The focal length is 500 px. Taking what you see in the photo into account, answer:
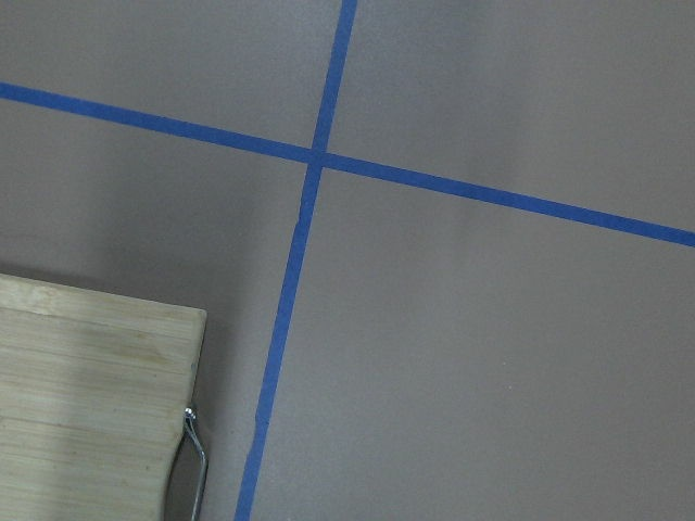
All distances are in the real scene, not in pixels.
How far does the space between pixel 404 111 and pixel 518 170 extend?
91 mm

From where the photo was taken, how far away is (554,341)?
35.8 centimetres

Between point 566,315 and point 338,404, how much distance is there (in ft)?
0.569

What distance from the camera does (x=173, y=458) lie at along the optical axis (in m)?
0.324

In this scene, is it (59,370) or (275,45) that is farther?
(275,45)

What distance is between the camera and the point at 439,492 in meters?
0.352

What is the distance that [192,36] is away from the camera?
0.338 m

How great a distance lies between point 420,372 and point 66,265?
0.249 m

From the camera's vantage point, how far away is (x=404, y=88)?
0.349m

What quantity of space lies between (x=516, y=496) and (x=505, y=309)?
13.3 centimetres

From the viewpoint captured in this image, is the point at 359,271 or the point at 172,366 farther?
the point at 359,271

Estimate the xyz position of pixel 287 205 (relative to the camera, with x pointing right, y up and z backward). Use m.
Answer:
(-0.042, 0.036, -0.343)

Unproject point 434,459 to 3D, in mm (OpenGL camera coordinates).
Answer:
(60, -141, -351)

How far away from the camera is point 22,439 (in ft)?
1.031

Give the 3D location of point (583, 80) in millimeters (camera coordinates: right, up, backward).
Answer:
(168, 127, -358)

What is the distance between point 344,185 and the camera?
346 mm

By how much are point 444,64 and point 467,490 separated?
0.982ft

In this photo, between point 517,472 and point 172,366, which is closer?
point 172,366

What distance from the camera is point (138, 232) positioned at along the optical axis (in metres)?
0.336

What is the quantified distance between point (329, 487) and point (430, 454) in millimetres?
74

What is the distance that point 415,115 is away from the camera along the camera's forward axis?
0.350 metres
